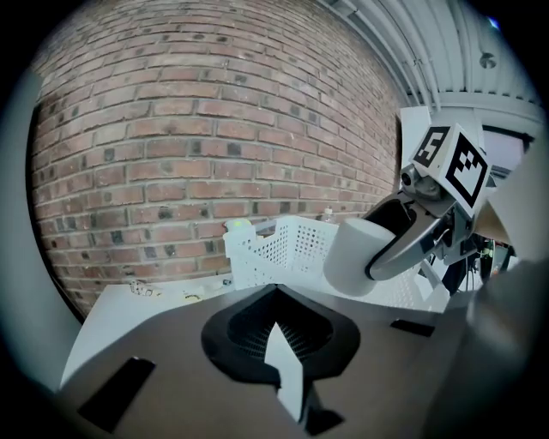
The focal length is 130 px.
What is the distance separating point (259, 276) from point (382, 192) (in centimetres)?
109.4

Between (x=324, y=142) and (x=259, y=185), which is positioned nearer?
(x=259, y=185)

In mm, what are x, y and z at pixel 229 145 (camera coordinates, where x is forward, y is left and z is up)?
(322, 126, 216)

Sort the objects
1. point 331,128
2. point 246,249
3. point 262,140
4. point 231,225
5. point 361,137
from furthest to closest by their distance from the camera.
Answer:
1. point 361,137
2. point 331,128
3. point 262,140
4. point 231,225
5. point 246,249

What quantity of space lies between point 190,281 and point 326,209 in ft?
1.879

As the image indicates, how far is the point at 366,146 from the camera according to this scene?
588 mm

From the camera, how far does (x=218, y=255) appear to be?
0.397m

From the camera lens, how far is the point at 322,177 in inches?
19.70

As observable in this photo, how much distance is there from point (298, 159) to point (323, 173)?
5.55 inches

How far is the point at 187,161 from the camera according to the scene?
0.286 meters

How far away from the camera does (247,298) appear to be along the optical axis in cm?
8.0

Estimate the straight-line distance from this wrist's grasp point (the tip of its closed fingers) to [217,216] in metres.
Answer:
0.317

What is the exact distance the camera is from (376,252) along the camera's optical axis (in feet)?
0.377

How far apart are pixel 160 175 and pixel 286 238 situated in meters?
0.402

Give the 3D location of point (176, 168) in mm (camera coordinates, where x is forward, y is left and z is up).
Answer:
(278, 257, 141)

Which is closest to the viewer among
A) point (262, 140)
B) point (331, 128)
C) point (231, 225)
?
point (231, 225)

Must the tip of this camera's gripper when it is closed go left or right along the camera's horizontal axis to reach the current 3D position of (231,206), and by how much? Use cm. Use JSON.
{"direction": "left", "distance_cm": 13.7}

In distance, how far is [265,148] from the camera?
0.369 m

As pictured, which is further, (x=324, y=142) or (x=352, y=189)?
(x=352, y=189)

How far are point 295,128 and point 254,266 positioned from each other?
1.491 ft

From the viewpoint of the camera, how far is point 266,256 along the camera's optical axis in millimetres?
333

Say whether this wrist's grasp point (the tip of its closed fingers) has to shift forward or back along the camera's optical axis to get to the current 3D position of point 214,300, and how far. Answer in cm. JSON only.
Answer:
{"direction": "back", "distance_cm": 3.5}

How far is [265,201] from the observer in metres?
0.421

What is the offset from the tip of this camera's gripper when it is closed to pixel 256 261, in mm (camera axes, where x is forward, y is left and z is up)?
(63, 33, -1)

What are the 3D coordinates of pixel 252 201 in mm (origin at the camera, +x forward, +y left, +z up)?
(402, 68, 64)

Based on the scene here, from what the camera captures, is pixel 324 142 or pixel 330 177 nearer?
pixel 324 142

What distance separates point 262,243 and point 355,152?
65.5cm
